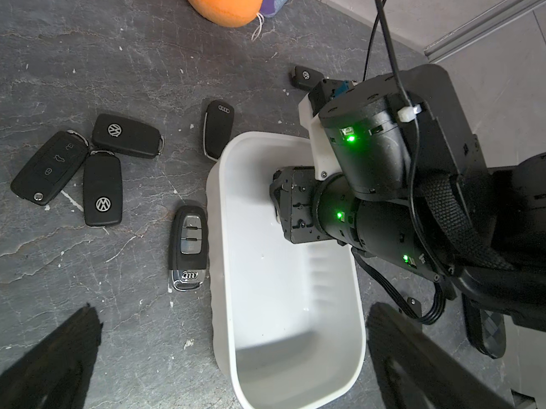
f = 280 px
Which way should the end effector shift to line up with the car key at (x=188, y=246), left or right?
left
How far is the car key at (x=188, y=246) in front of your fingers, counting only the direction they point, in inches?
6.2
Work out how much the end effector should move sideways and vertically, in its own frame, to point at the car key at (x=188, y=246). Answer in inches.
1.8 left, then 4.3 down
